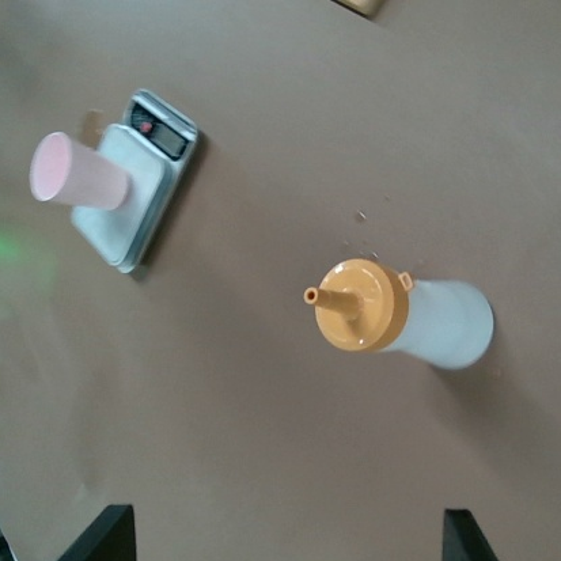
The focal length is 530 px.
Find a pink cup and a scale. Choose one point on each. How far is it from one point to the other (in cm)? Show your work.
Pink cup: pixel (69, 173), depth ≈ 56.0 cm
Scale: pixel (154, 141), depth ≈ 63.9 cm
Gap in the image plane ≈ 8.9 cm
Depth gap = 63.9 - 56.0 = 7.9 cm
Distance = sqrt(gap in the image plane^2 + depth gap^2) = sqrt(8.9^2 + 7.9^2) = 11.9 cm
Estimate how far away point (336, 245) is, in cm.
50.3
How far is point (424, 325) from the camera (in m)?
0.323
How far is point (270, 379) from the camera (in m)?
0.537
